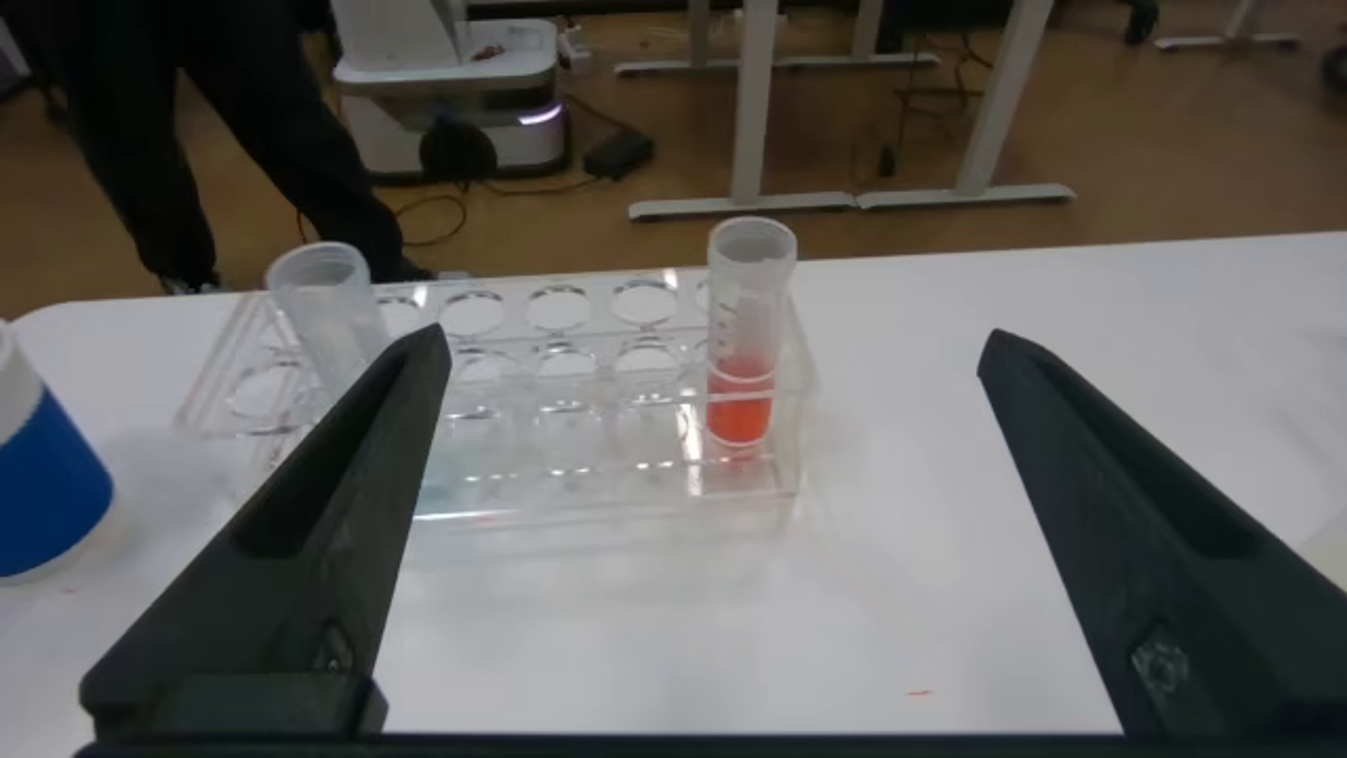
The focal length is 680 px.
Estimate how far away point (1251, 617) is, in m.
0.07
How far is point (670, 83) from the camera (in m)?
2.36
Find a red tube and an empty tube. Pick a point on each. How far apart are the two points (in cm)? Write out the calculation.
Red tube: pixel (748, 346), depth ≈ 24.9 cm
Empty tube: pixel (318, 295), depth ≈ 21.9 cm
Offset across the image ≈ 14.3 cm
Depth offset = 24.9 − 21.9 = 3.0 cm
Straight-line distance = √(offset across the image² + depth offset²) = √(14.3² + 3.0²) = 14.6 cm
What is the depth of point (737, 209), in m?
1.74
